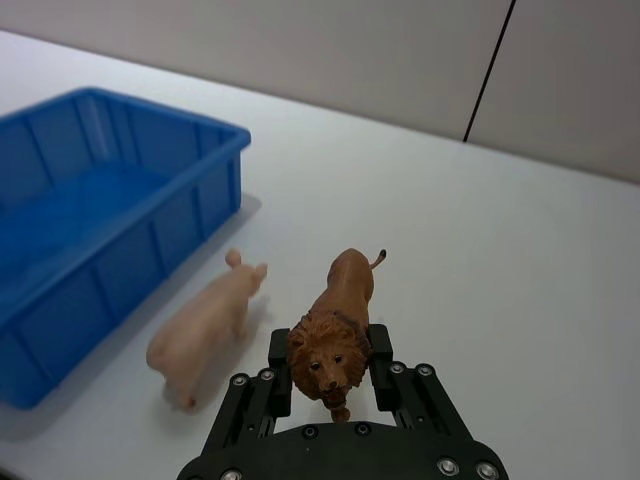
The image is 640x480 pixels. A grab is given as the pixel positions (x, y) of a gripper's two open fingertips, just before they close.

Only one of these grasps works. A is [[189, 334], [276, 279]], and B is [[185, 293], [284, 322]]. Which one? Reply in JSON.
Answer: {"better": "B", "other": "finger_hits_object"}

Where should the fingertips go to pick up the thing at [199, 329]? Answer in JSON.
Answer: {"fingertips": [[169, 313], [262, 350]]}

